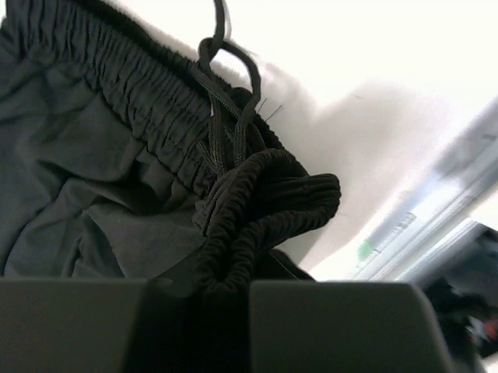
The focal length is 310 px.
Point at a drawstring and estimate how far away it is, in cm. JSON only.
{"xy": [215, 44], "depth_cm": 16.3}
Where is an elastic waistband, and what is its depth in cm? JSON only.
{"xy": [144, 81], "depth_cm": 18.5}
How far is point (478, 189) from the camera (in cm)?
18.8
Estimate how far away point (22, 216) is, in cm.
24.5
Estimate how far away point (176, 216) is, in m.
0.21
